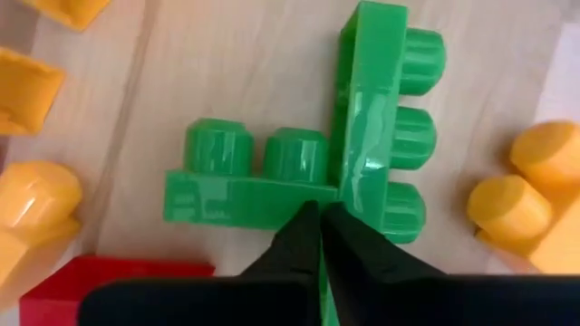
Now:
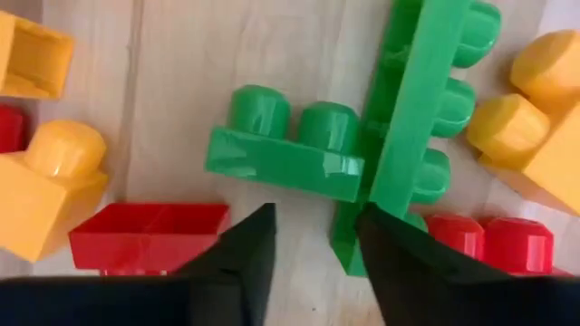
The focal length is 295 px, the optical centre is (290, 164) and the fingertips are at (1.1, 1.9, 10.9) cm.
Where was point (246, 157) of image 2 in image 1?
[205, 200]
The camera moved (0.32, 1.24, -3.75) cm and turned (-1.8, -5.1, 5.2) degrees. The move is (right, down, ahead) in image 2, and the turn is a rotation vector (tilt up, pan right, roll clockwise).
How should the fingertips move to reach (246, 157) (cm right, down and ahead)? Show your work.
Match in image 1: (205, 200)
Lens distortion: small
With the camera's turn undone = (205, 200) rotated by (1.8, 5.1, -5.2) degrees = (236, 196)
Parallax in y = 196 - 157 = 39 px
Pixels from centre = 196 - 164 = 32 px
Depth = (focal length * move down - pixels from centre * move ahead) / parallax = (295 * 1.24 - 32 * (-3.75)) / 39 = (365.8 - (-120)) / 39 = 485.8 / 39 = 12.5 cm
Right of the camera = (x - centre x) * depth / focal length = (246 - 290) * 12.5 / 295 = -1.9 cm
Down from the camera = (y - centre y) * depth / focal length = (157 - 164) * 12.5 / 295 = -0.3 cm
Offset = (right, down, depth) - fingertips = (-1.9, -0.3, 12.5) - (1.1, 1.9, 10.9) = (-3.0, -2.2, 1.6) cm
Would closing now pinch that exact spot? no
